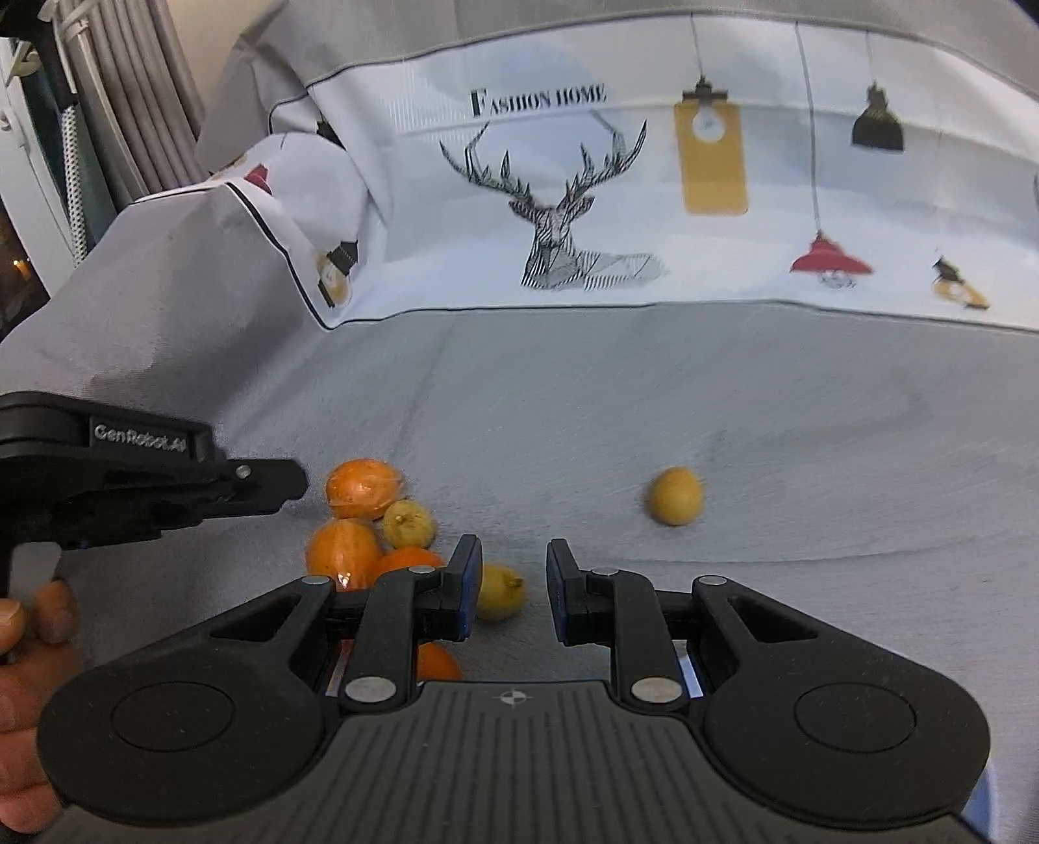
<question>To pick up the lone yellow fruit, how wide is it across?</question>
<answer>1.2 inches.</answer>
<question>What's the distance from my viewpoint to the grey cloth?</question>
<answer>10.0 inches.</answer>
